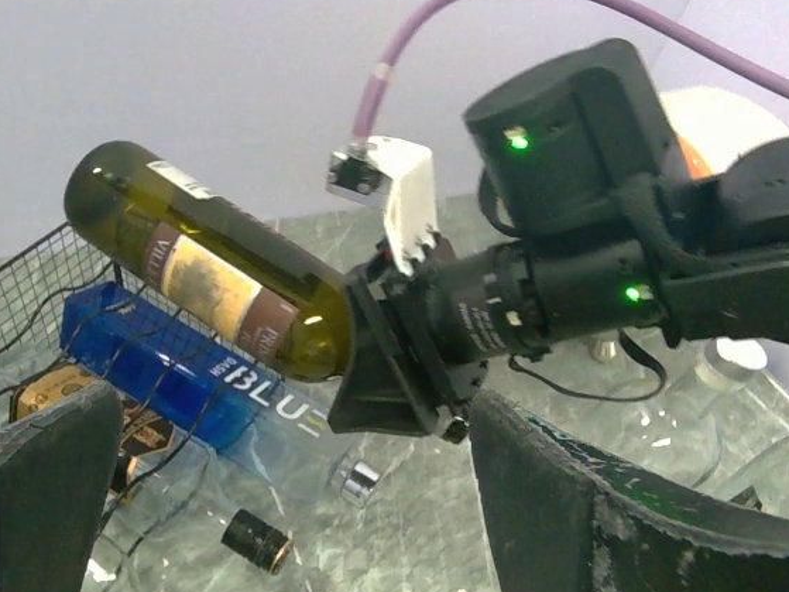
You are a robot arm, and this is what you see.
> Looking at the image, is the gold-labelled bottle @ (247, 281) to the left or to the right of the gripper's fingertips?
left
> Which horizontal direction should the blue bottle @ (134, 342) be moved so that it is in the centre of the image, not off to one side?
right
> Quick check: is the label within 0.12m of the fingertips on the gripper, as the crow flies? Answer yes or no.
no
